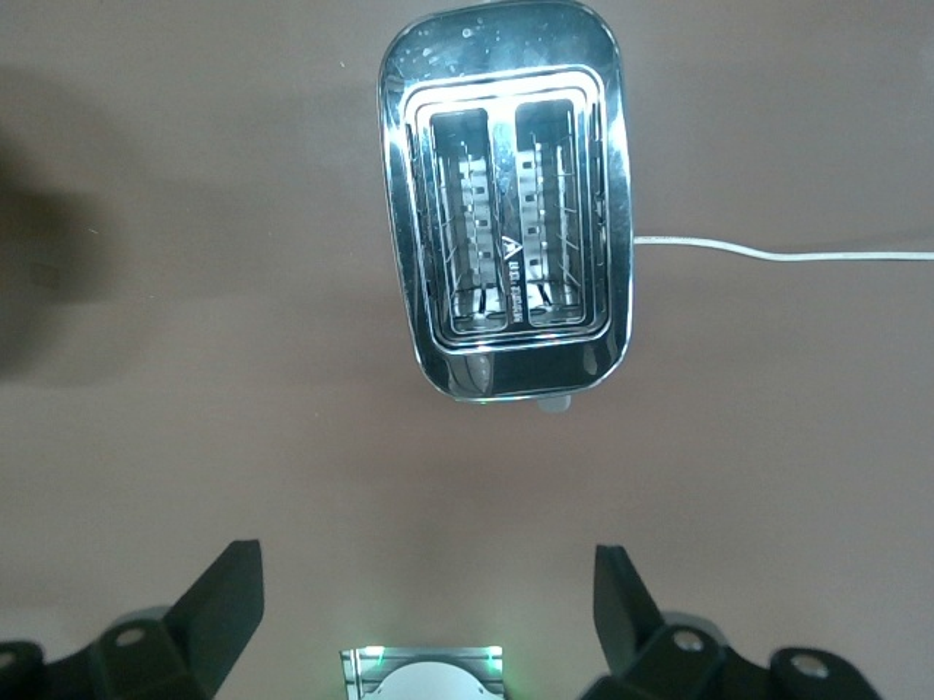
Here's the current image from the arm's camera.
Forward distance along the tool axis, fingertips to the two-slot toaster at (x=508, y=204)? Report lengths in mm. Roughly 226 mm ahead of the tips.
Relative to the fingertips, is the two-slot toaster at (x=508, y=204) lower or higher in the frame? The two-slot toaster at (x=508, y=204) is higher in the frame.
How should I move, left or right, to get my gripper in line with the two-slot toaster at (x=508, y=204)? The two-slot toaster at (x=508, y=204)? right.
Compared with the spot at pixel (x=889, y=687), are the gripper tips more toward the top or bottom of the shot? The gripper tips are closer to the top edge than the spot at pixel (x=889, y=687).
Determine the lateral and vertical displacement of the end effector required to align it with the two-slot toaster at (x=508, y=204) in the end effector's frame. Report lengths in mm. Move the gripper 38 mm to the right and 132 mm up.
